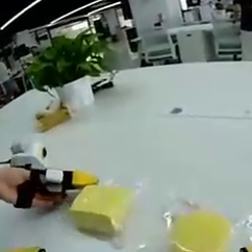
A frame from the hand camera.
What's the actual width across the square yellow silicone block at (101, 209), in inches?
It measures about 4.0 inches.
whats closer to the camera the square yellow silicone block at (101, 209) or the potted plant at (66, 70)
The square yellow silicone block, I think.
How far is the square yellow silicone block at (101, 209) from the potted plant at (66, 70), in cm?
The distance is about 61.3 centimeters.
